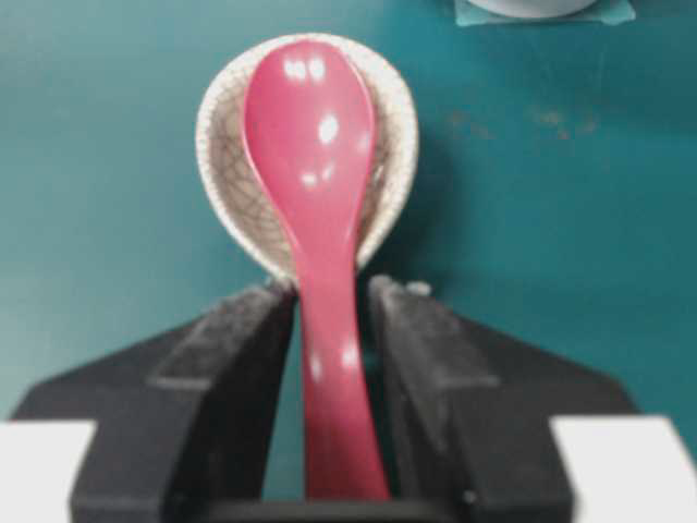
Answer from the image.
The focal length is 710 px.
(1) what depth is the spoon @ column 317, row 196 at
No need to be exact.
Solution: around 192 millimeters
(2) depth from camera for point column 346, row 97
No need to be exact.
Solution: around 202 millimeters
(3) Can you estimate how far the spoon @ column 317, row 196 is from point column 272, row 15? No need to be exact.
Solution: around 109 millimeters
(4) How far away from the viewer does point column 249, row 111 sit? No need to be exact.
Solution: around 203 millimeters
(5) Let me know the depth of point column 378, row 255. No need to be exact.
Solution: around 209 millimeters
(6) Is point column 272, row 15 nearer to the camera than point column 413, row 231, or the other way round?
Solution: point column 413, row 231
